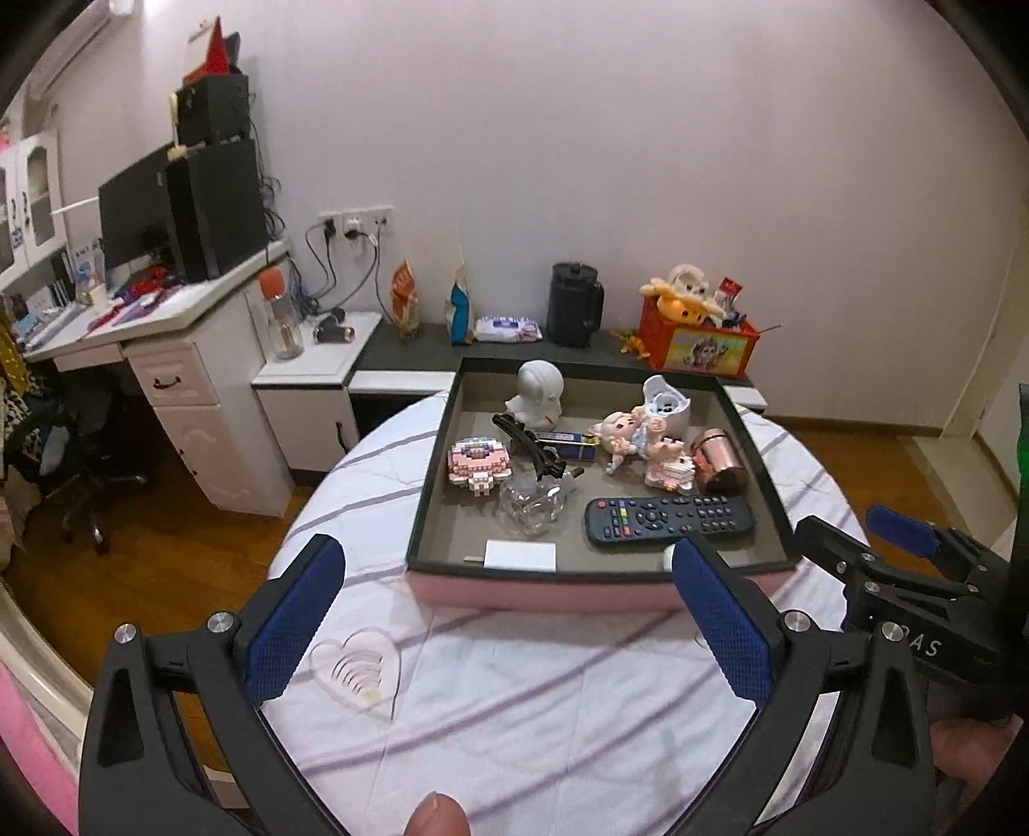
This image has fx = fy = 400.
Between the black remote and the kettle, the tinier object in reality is the black remote.
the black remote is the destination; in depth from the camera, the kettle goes closer
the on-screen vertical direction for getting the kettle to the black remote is down
